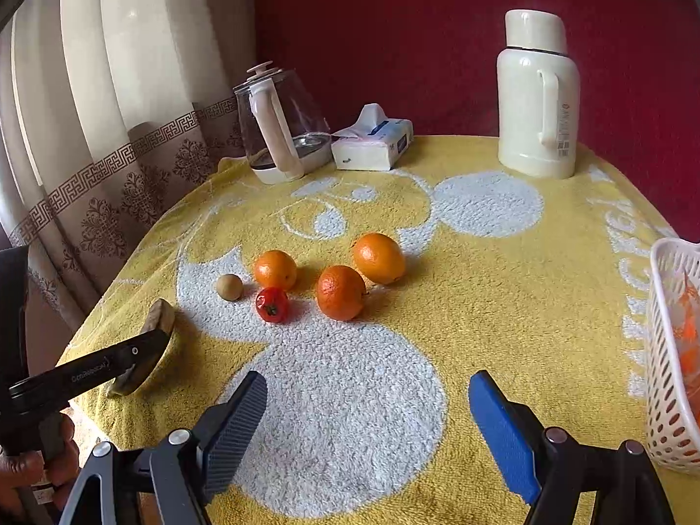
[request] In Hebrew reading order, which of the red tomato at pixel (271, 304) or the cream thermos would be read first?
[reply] The cream thermos.
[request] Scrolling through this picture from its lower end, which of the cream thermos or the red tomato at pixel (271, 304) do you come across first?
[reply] The red tomato.
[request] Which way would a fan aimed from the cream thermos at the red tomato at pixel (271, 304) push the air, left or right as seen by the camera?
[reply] Left.
